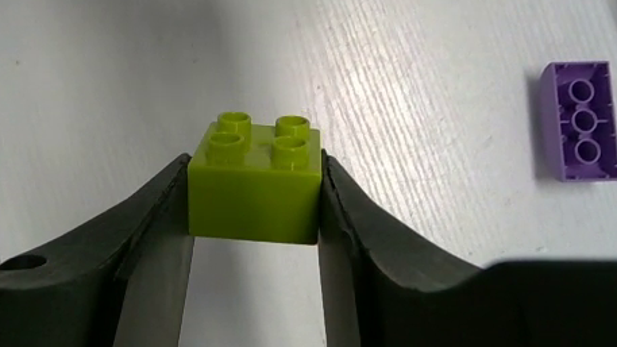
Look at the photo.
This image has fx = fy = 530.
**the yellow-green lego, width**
To fit around the yellow-green lego, the fingers should spread 3.1 centimetres.

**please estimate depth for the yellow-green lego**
The camera sees the yellow-green lego at a depth of 12.3 centimetres.

